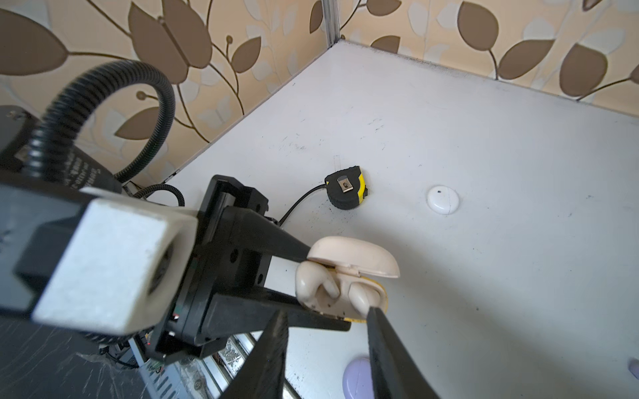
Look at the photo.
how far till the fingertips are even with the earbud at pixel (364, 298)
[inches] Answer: 1.0
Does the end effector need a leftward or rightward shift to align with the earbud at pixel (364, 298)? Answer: right
